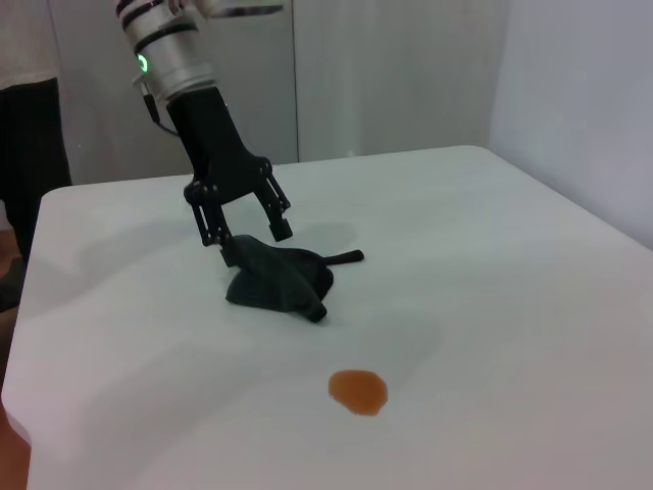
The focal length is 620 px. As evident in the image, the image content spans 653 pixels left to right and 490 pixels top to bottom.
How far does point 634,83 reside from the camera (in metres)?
0.630

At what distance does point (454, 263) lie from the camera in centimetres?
59.0

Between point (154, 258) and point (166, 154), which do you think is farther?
point (166, 154)

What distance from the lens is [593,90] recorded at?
68.6 cm

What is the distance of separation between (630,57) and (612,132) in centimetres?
7.7

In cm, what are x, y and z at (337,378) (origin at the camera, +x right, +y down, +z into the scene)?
(0.3, 9.4, 44.3)

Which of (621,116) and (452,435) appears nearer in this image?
(452,435)

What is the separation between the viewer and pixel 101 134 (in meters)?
1.785

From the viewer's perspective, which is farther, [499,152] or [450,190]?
[499,152]

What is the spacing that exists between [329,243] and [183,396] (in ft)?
0.783

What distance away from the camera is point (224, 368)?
1.489 feet

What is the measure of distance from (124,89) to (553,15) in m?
1.328

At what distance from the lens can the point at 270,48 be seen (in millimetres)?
1759

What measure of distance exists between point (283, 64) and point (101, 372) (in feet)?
4.853

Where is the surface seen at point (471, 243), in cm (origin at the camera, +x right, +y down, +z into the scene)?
(14.0, -0.3, 62.5)

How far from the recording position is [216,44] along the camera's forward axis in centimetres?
171.4

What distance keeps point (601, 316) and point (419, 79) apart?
2.663ft

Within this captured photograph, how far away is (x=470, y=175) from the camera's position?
77.9 cm

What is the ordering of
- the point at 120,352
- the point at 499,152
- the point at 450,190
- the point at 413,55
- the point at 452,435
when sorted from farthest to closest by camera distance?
the point at 413,55
the point at 499,152
the point at 450,190
the point at 120,352
the point at 452,435

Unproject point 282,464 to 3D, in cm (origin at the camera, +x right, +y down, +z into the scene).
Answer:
(-3.1, 13.2, 37.5)

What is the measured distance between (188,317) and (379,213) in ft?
0.850

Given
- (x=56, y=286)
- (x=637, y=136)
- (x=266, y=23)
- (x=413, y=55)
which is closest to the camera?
(x=56, y=286)

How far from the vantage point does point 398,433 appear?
1.310ft
